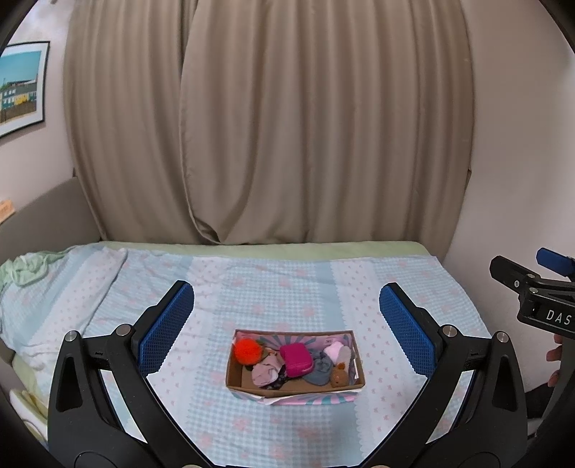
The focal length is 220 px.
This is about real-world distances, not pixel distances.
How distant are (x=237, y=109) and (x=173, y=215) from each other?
0.561 metres

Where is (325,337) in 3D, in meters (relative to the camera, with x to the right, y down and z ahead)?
(0.097, 0.297, 0.522)

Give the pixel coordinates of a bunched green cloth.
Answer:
(28, 267)

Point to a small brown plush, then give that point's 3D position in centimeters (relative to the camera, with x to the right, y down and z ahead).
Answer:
[340, 376], at (13.1, 38.2, 44.9)

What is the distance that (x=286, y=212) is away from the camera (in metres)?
0.943

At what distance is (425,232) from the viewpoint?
97.9 cm

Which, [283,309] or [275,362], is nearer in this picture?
[275,362]

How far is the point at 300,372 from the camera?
0.465 m

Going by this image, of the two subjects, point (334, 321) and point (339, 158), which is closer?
point (334, 321)

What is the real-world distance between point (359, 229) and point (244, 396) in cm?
83.0

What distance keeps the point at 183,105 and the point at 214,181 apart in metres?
0.340

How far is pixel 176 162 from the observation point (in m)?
0.862

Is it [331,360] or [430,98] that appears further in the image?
[430,98]

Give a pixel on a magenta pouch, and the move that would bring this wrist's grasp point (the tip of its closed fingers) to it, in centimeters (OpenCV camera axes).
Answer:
(295, 359), offset (1.8, 30.4, 35.1)

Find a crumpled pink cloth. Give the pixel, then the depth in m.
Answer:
(265, 373), 0.472 m

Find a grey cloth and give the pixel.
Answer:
(319, 371)

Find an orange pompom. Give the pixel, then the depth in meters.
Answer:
(246, 350), 0.499 meters

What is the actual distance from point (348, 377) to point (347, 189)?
2.385ft

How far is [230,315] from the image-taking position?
27.95 inches

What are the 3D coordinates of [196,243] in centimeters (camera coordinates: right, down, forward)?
(-44.5, 9.4, 100.7)

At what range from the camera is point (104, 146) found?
795mm

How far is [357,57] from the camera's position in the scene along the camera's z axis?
67.2cm

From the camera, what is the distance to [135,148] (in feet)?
2.653
